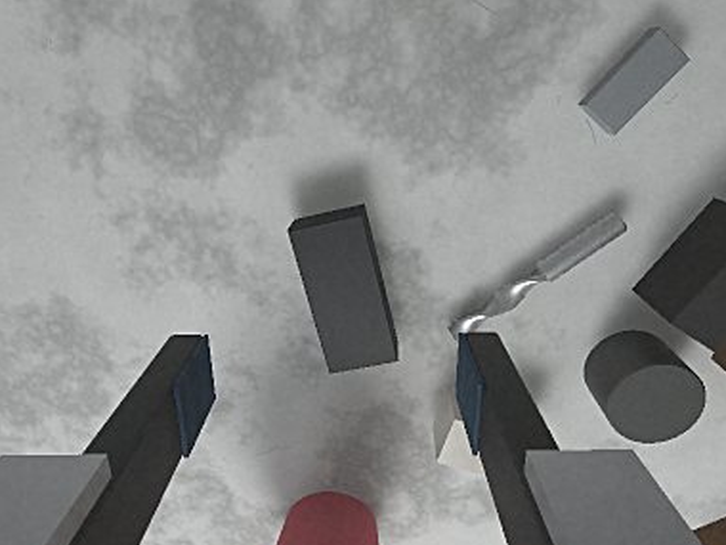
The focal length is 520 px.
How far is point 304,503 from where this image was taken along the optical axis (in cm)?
30.5

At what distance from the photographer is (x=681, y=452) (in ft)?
0.942

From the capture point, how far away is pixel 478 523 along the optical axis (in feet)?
1.023

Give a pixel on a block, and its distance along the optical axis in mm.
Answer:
(344, 287), 241 mm

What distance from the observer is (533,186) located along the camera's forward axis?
0.790ft

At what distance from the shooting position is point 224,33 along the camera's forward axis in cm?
22.5

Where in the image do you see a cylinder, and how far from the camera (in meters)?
(642, 387), 0.237 meters

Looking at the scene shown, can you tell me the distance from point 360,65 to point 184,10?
0.256 feet

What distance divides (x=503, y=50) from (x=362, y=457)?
0.729 ft

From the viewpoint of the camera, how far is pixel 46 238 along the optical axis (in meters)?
0.262

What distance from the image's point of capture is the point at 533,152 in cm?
23.5

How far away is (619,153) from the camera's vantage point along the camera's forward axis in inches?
9.20

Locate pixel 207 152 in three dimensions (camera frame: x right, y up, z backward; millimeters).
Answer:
(-72, 56, -243)

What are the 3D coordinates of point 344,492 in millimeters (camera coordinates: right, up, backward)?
(-10, -129, -309)
